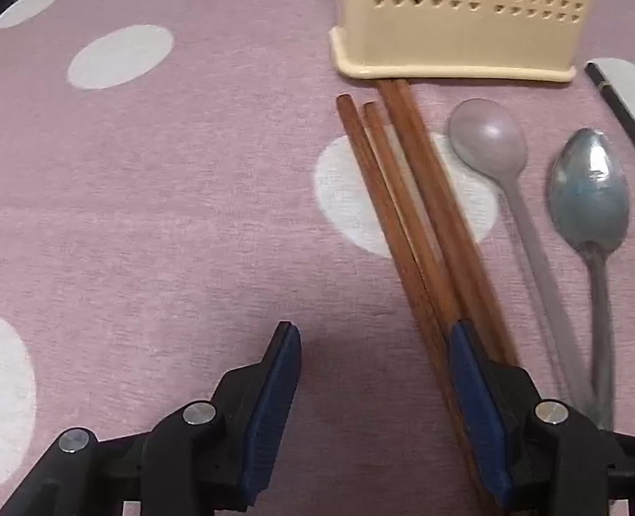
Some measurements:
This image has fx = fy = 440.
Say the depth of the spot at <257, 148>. 17.9 cm
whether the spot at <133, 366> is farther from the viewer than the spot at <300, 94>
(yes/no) no
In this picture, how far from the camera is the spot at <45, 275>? 14.8 cm
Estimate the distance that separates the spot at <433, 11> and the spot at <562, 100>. 9.0 cm
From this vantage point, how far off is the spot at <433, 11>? 16.6 cm
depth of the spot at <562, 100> 19.6 cm
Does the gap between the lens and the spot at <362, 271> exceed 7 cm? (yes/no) yes
